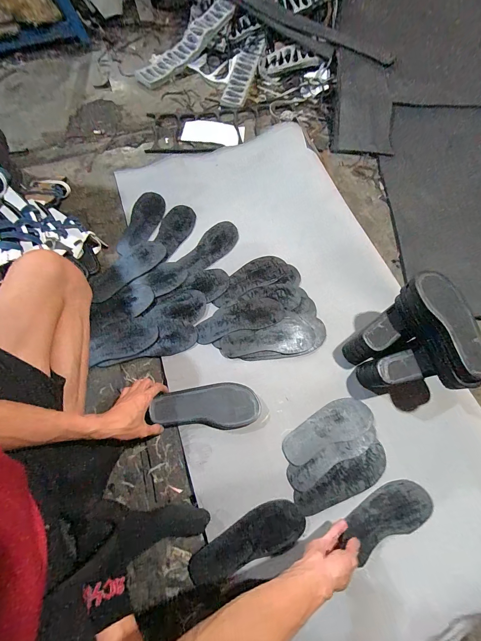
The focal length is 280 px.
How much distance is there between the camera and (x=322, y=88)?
1204mm

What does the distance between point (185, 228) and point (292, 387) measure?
1.896 ft

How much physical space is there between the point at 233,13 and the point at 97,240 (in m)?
1.27

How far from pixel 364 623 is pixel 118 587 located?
0.48 m

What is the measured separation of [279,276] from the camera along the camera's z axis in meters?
0.83

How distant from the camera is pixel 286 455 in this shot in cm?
62.6

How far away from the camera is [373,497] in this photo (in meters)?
0.63

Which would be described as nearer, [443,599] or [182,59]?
[443,599]

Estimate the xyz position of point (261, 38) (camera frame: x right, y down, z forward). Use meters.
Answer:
(0.101, -1.325, 1.316)

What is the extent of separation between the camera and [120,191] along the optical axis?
90.6cm

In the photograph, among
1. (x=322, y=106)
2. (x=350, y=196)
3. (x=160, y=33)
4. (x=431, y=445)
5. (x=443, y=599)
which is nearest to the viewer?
(x=443, y=599)

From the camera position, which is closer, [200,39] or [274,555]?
[274,555]

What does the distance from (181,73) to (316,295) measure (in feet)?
3.70

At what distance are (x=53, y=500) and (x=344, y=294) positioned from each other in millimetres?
865

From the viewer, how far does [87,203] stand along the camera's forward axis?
928mm

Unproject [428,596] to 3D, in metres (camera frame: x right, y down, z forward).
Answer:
(0.377, 0.552, 0.560)

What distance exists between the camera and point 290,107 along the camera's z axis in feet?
3.81

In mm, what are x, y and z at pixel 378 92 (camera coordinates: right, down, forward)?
(565, -936, 1146)

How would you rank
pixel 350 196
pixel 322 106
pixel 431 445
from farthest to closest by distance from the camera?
pixel 322 106, pixel 350 196, pixel 431 445

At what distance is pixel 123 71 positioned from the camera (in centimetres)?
123.6

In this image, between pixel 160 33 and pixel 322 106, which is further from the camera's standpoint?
pixel 160 33

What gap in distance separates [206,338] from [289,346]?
0.725 ft

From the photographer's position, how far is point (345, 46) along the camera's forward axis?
120.9 cm
